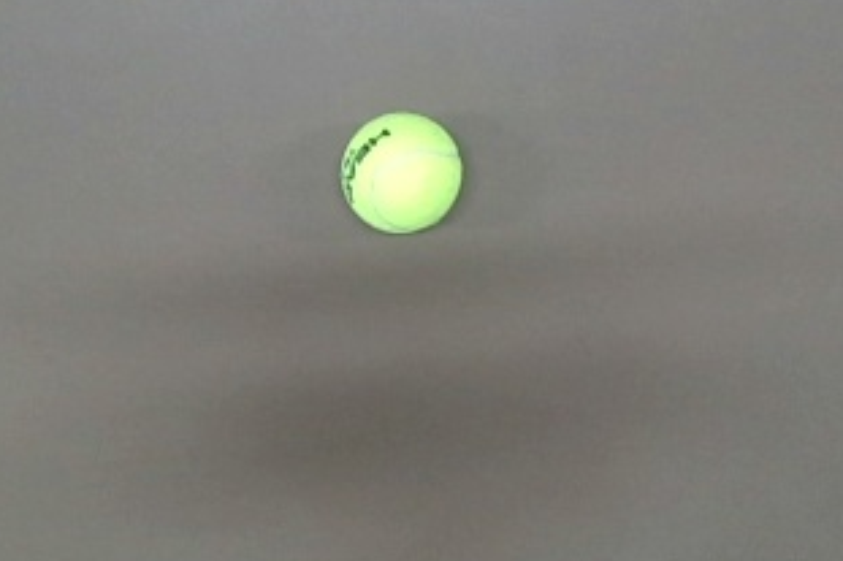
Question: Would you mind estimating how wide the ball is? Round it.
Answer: 0.06 m.

